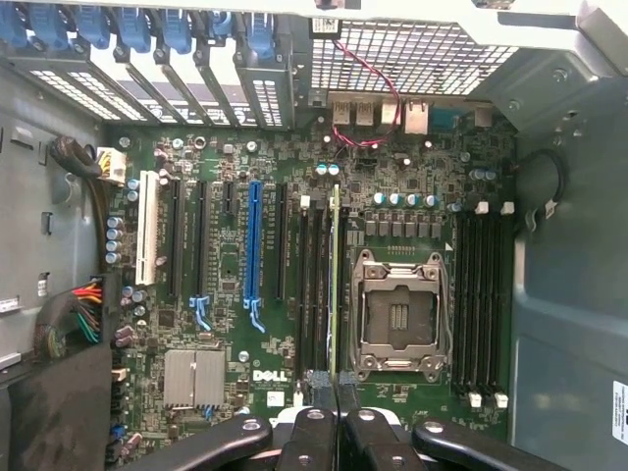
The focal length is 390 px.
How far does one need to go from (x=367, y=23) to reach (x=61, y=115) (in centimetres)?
20.3

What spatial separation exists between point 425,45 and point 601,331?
0.188 m

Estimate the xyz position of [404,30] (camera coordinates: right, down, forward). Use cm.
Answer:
(4.6, -10.5, 19.2)

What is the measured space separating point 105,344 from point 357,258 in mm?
194

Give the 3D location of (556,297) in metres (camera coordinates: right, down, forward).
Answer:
(0.166, 0.039, 0.261)

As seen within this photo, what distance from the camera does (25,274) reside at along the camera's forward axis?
225mm

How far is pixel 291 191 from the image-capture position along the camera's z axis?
1.001ft

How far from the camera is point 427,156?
0.308 meters

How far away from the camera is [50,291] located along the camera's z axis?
247 mm

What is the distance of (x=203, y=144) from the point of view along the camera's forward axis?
30.4 centimetres

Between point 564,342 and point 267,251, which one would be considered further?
point 267,251

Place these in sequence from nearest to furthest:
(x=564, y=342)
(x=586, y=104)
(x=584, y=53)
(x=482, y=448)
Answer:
1. (x=482, y=448)
2. (x=584, y=53)
3. (x=586, y=104)
4. (x=564, y=342)

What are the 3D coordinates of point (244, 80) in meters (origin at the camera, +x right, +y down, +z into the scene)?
(-0.038, -0.088, 0.212)

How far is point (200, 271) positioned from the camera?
0.296m

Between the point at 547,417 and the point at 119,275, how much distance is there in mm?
325

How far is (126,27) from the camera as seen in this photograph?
18.1 cm

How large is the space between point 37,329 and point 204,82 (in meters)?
0.179

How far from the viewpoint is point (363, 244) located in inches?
12.03

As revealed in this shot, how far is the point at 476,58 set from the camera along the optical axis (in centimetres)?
21.8

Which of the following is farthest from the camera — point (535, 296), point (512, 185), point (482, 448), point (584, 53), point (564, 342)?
point (512, 185)

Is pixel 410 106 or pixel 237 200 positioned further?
pixel 237 200

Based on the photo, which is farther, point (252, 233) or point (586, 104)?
point (252, 233)

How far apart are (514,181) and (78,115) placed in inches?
13.07
